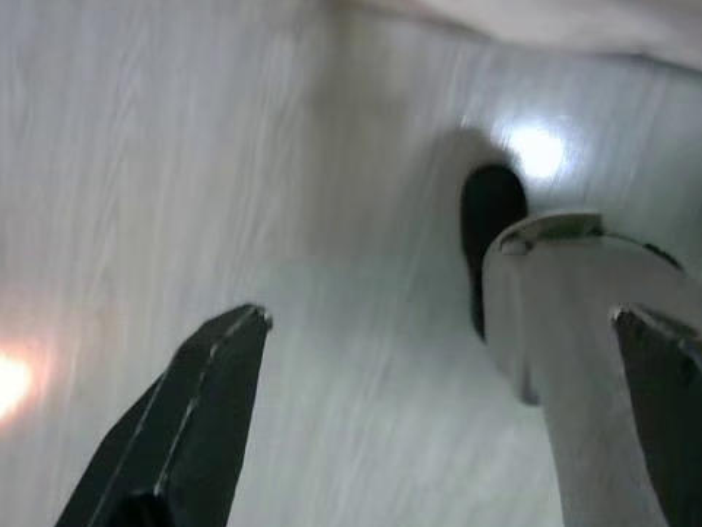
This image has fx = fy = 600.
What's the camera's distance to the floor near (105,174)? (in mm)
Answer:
It's about 624 mm away.
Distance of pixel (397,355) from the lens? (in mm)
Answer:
I'd estimate 637 mm.
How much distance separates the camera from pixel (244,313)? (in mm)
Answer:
That's 106 mm.
